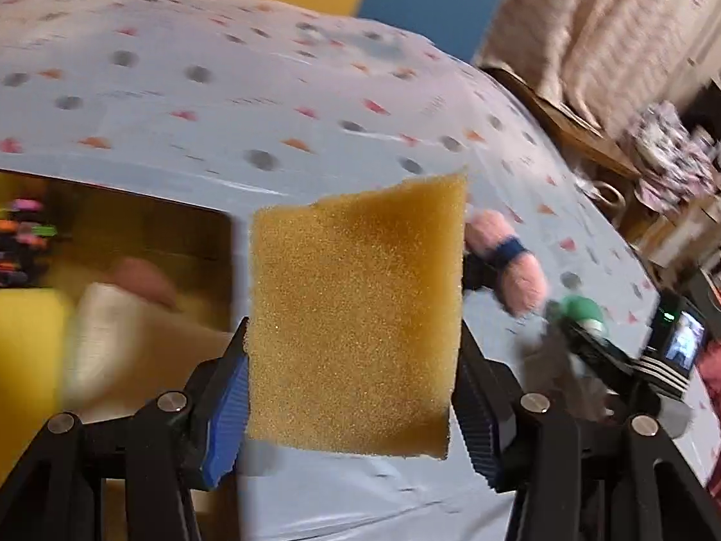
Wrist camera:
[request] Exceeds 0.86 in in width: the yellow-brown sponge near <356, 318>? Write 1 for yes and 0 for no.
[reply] 1
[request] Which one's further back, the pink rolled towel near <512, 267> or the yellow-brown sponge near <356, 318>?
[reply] the pink rolled towel
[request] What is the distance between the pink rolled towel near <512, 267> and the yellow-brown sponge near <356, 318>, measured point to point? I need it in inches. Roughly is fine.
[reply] 13 in
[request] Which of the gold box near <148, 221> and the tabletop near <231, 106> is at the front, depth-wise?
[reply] the gold box
